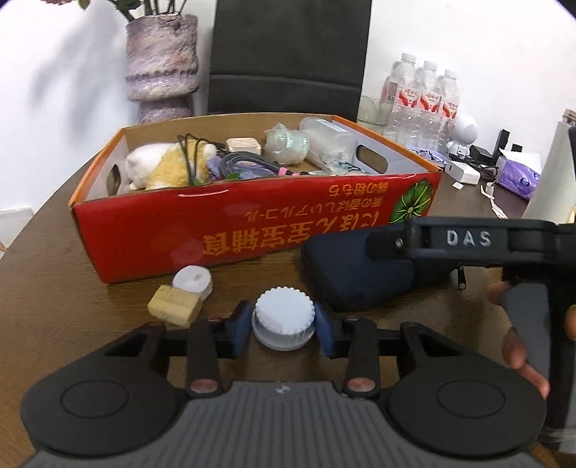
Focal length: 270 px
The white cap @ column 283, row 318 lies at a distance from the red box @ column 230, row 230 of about 7.5 centimeters.
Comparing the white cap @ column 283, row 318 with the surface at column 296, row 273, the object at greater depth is the surface at column 296, row 273.
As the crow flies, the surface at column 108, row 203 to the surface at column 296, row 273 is 14.4 centimeters.
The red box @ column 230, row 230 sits 18.6 centimeters from the camera.
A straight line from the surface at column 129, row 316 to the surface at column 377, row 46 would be 61.9 centimeters long.
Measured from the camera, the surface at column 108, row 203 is 13.8 centimeters away.
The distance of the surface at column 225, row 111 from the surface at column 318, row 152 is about 17.1 centimeters.
